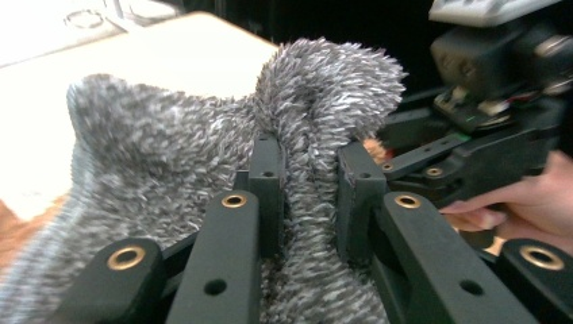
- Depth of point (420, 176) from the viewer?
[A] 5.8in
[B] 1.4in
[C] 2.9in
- [A] 5.8in
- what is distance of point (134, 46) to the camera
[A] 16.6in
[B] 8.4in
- [A] 16.6in
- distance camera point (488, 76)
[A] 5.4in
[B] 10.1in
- [A] 5.4in
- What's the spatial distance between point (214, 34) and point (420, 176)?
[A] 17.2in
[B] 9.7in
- [A] 17.2in
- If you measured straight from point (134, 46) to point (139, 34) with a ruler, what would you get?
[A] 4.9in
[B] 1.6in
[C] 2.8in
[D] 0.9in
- [B] 1.6in
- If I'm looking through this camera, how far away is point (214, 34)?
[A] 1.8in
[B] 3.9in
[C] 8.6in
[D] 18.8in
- [D] 18.8in
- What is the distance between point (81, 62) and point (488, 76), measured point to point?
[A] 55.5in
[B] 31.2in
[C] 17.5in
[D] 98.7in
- [C] 17.5in
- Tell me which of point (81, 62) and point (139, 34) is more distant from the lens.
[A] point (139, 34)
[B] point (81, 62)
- [A] point (139, 34)
